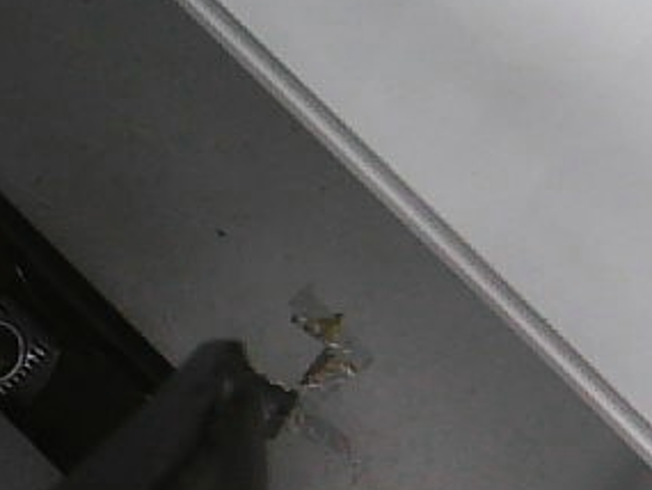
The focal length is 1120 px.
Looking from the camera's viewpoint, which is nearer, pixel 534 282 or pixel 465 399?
pixel 534 282

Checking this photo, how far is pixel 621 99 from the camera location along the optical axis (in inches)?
14.15

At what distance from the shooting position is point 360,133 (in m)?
0.451

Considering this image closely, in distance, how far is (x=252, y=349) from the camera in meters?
1.160

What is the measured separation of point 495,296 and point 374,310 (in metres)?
0.707

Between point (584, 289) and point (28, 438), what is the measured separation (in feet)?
2.127

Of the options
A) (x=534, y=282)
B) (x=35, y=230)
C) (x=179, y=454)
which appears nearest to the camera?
(x=179, y=454)

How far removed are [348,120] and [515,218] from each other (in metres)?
0.079

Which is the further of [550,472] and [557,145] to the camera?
[550,472]

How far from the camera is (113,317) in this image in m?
1.142

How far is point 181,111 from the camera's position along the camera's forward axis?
116.4 cm

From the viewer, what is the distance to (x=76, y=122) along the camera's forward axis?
1166 mm

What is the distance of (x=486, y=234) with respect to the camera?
1.447 ft

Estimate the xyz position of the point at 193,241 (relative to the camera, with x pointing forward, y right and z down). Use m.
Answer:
(1.162, -0.131, -0.005)

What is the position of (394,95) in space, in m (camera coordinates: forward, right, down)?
(0.425, 0.026, -0.057)

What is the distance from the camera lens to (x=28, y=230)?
3.757 ft

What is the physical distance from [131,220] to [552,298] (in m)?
0.778

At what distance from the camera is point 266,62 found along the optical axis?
45.7cm

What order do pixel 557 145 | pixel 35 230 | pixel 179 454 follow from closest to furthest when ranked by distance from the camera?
pixel 179 454 < pixel 557 145 < pixel 35 230

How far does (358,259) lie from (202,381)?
41.58 inches

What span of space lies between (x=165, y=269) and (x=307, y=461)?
23.6cm

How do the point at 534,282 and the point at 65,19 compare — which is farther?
the point at 65,19

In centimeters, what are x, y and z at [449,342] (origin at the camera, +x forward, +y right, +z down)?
(115.8, 12.6, 9.9)
